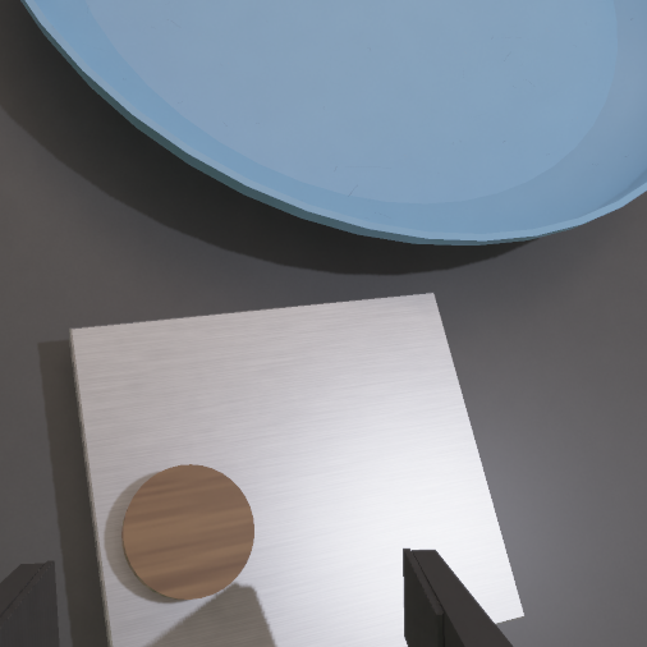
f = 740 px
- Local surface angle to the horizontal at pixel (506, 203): 32°
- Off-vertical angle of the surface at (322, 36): 90°
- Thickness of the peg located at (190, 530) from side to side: 3 cm
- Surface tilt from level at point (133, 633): 0°
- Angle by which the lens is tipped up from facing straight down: 28°
